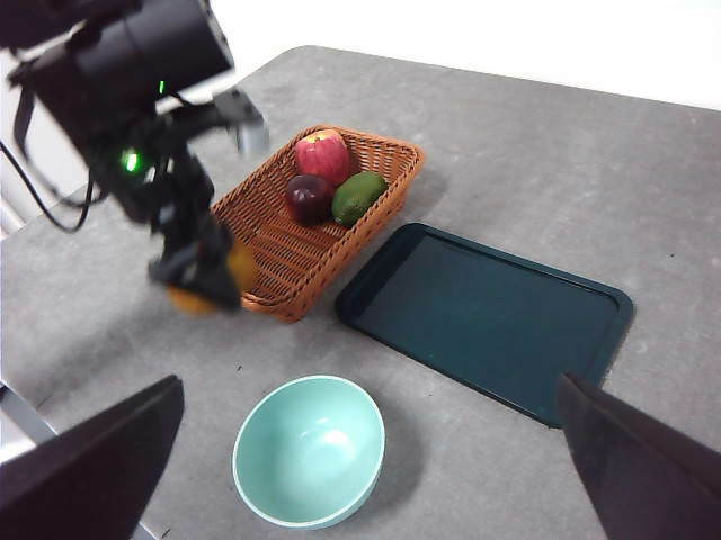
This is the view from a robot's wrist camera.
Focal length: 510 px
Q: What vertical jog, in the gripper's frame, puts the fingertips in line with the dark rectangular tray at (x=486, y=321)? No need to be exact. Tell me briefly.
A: It's 16 cm down in the gripper's frame.
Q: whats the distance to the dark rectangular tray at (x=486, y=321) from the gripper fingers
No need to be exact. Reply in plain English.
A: Straight-line range from the fingertips to the dark rectangular tray at (x=486, y=321): 40 cm.
